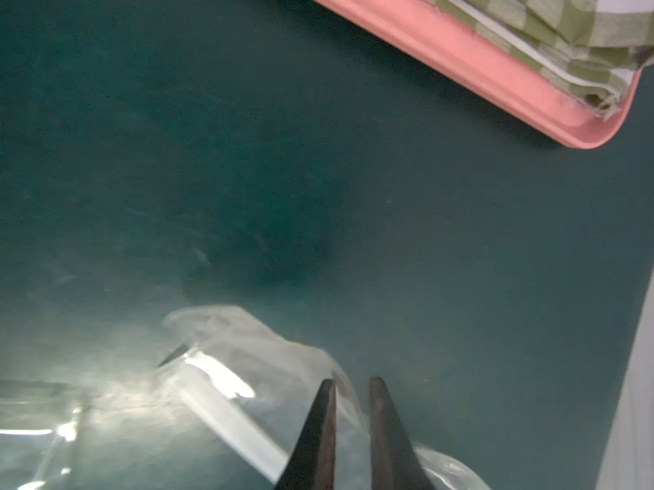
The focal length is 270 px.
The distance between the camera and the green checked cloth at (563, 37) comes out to 13.5 cm.
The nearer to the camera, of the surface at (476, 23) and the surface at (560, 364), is the surface at (476, 23).
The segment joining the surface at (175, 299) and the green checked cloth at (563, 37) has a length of 22.6 cm.
